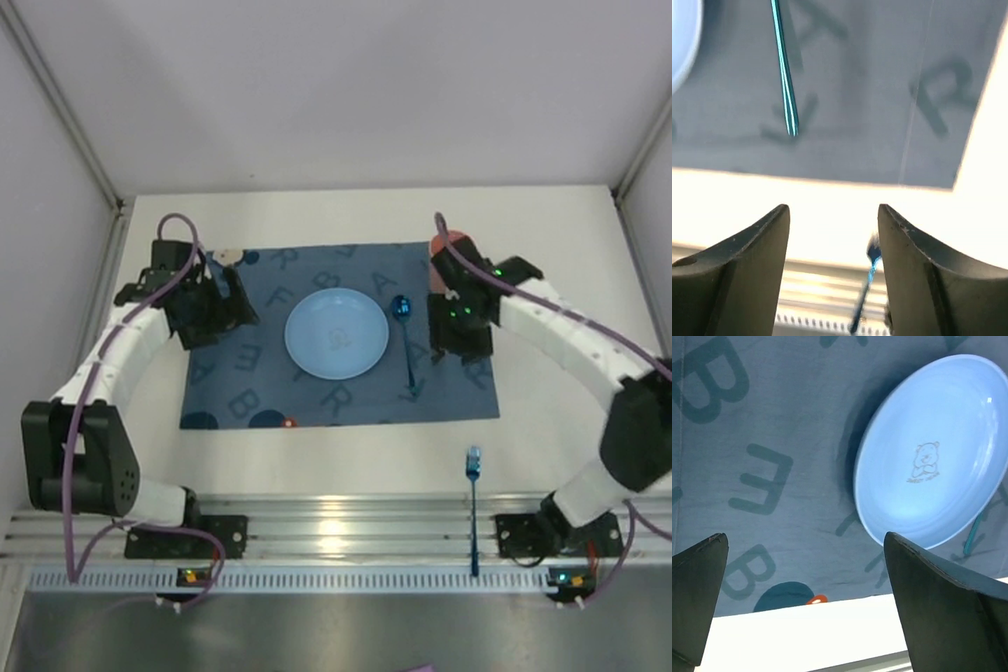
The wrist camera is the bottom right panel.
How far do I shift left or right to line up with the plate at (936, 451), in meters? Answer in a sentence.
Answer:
Compared with the fingertips, the plate at (936, 451) sits off to the side by 0.140 meters right.
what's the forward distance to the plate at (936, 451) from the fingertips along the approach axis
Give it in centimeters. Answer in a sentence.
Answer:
The axial distance from the jaws to the plate at (936, 451) is 15.0 centimeters.
